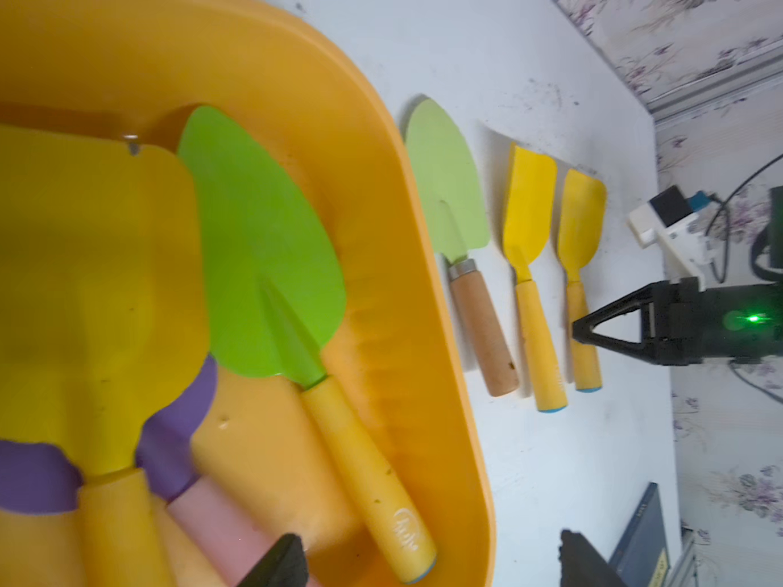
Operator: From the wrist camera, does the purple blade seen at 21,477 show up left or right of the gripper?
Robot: Left, judging by the image.
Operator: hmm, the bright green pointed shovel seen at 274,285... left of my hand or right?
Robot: Should be left.
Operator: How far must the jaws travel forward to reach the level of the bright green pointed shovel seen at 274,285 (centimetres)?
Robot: Something like 10.4 centimetres.
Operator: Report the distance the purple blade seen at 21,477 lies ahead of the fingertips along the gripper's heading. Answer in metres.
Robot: 0.022 metres ahead.
